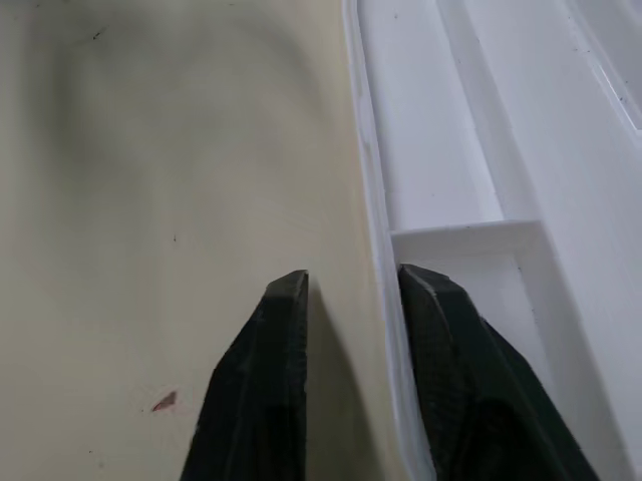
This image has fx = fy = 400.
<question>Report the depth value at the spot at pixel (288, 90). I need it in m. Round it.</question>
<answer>0.14</answer>
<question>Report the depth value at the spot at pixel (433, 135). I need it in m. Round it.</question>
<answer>0.14</answer>
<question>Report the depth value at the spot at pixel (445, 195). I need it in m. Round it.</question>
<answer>0.12</answer>
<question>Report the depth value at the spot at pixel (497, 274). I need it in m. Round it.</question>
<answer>0.11</answer>
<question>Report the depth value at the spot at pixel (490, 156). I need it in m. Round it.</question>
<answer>0.13</answer>
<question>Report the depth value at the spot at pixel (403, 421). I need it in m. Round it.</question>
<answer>0.08</answer>
